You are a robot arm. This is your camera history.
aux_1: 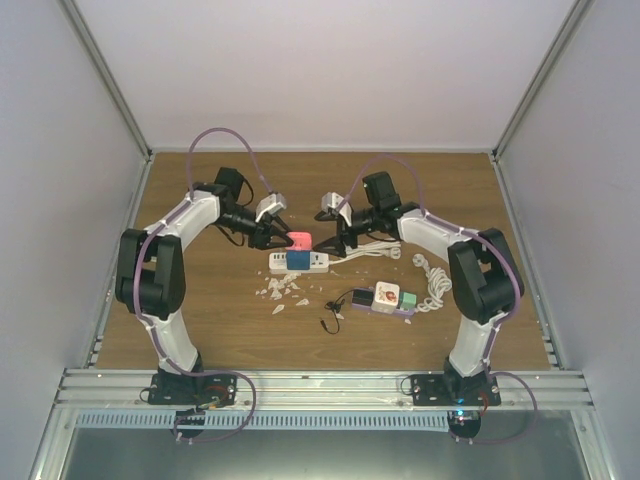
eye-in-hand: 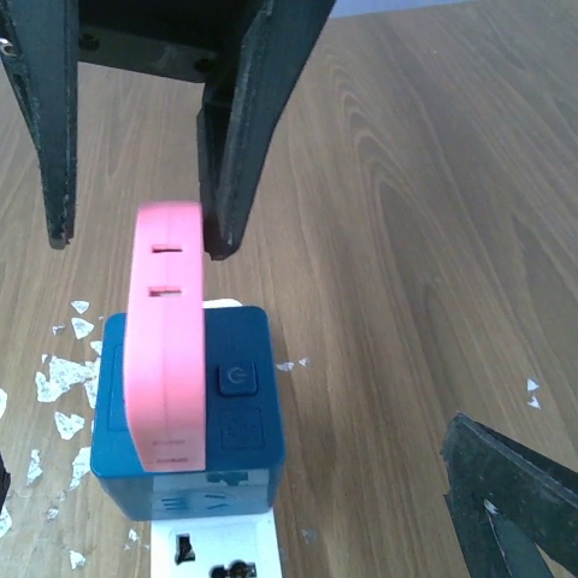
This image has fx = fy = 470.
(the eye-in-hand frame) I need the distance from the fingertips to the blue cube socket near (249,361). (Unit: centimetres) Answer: Around 6.3cm to the blue cube socket near (249,361).
